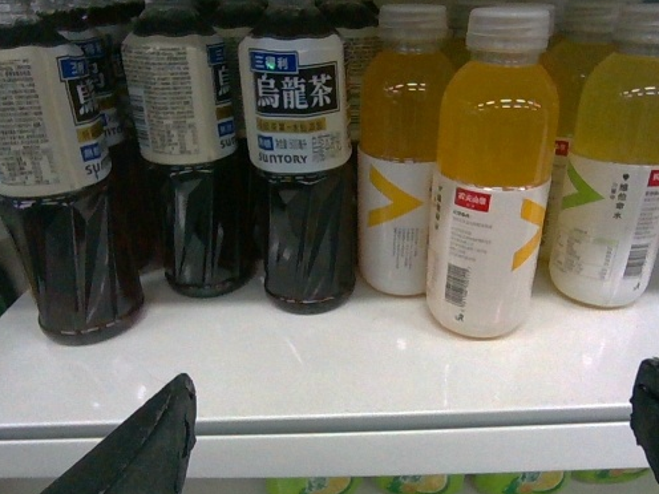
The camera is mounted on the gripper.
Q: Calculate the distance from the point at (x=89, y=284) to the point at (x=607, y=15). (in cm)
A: about 36.6 cm
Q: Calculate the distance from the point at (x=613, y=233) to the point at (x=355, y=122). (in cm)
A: about 17.4 cm
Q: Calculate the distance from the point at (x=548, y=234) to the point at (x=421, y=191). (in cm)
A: about 11.4 cm
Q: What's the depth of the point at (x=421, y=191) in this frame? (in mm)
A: about 326 mm
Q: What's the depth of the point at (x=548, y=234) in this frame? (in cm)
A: about 37.5 cm
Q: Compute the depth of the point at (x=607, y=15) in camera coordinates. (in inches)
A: about 13.3 in
